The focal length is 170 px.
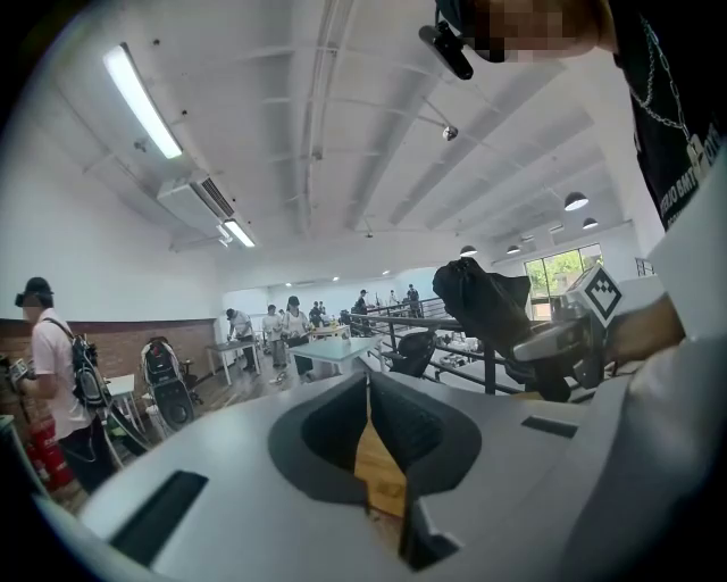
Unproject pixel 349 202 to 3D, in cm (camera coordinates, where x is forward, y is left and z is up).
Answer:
(363.2, 36.5, 197.3)

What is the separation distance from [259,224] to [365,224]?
2.776 meters

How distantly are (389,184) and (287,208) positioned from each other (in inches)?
85.29

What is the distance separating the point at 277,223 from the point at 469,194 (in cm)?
489.3

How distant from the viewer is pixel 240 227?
2.379 metres

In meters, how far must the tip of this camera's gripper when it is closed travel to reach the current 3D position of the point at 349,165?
3.167

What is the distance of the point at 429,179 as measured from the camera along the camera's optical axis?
3.199 metres

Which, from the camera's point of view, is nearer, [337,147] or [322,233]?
[337,147]

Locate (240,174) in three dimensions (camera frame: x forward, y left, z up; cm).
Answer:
(187.4, 180.8, 167.1)

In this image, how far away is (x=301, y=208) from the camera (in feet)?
10.596

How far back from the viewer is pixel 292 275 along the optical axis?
14.534 feet

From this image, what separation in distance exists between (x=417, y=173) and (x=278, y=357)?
5187mm

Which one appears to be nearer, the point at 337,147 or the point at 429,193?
the point at 337,147

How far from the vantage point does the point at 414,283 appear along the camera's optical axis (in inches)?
209.72

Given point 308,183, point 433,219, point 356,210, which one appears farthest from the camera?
point 433,219

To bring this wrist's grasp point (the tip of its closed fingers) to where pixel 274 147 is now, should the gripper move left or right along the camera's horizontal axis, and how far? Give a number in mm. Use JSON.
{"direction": "left", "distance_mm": 1179}

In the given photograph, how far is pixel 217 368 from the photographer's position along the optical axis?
3.310m

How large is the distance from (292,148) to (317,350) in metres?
2.694

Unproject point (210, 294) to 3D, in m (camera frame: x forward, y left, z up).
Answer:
(3.476, 3.910, -0.130)

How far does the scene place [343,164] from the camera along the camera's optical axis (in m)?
2.409

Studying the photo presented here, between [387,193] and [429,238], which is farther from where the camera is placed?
[429,238]

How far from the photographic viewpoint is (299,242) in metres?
4.493

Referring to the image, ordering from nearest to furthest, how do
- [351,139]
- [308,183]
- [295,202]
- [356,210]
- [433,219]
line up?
[351,139] → [308,183] → [295,202] → [356,210] → [433,219]

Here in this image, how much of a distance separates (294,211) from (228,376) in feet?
12.248

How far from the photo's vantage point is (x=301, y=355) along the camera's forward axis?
210.8 centimetres

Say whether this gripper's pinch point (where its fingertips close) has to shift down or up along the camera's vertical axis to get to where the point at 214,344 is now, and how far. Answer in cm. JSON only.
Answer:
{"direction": "down", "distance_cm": 134.2}

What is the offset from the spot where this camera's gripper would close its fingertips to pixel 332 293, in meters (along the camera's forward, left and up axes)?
(5.118, 1.031, -0.069)
